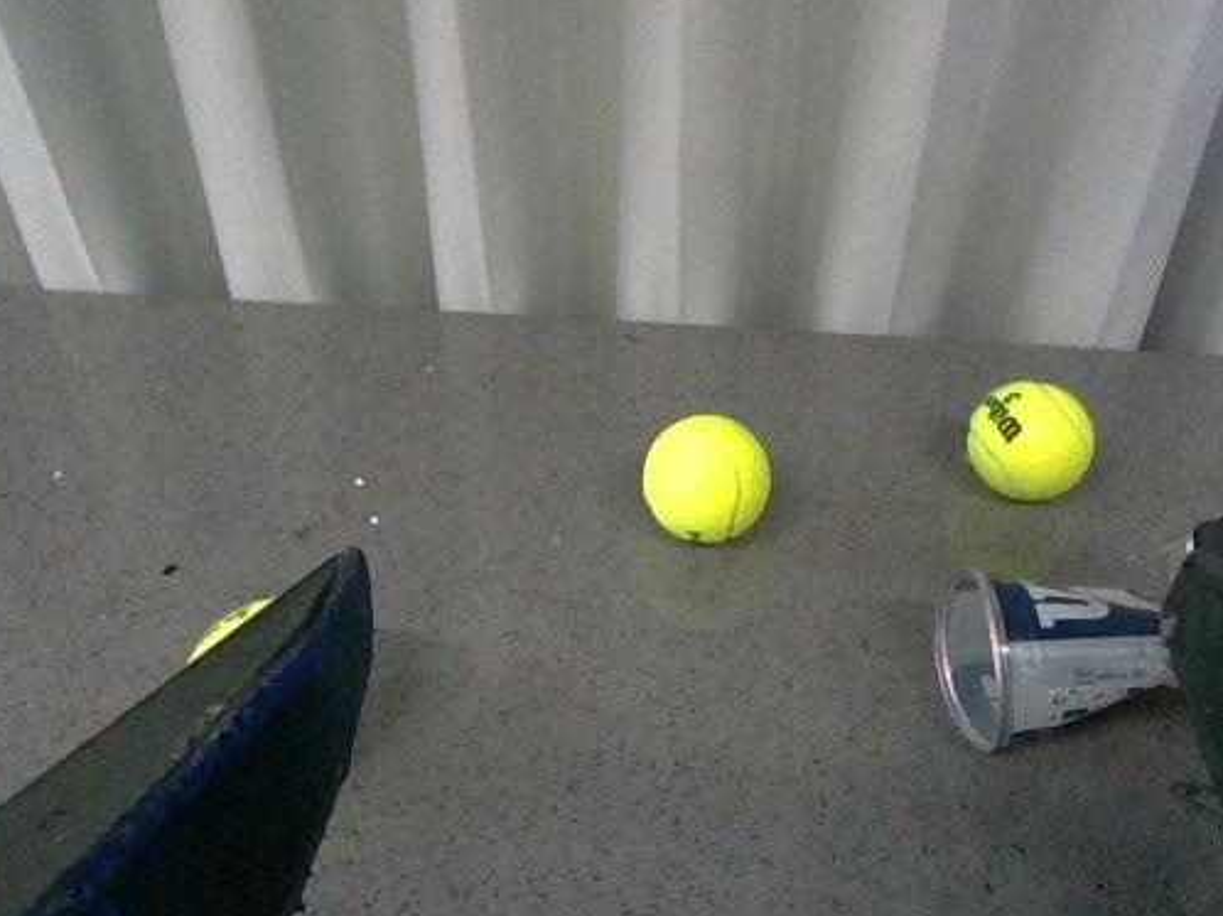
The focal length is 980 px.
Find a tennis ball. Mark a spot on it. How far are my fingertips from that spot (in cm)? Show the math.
Where the fingertips would meet: at (759, 594), depth ~ 10.2 cm
Tennis ball: at (706, 470), depth ~ 49.8 cm
Ahead = object depth - fingertip depth = 49.8 - 10.2 = 39.6 cm
Right of the fingertips ~ 0.8 cm
Down from the fingertips ~ 2.0 cm
Total distance = sqrt(ahead**2 + right**2 + down**2) = sqrt(39.6**2 + 0.8**2 + 2.0**2) = 39.7 cm
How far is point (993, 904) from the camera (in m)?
0.363
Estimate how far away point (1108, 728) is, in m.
0.436
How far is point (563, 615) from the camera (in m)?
0.481
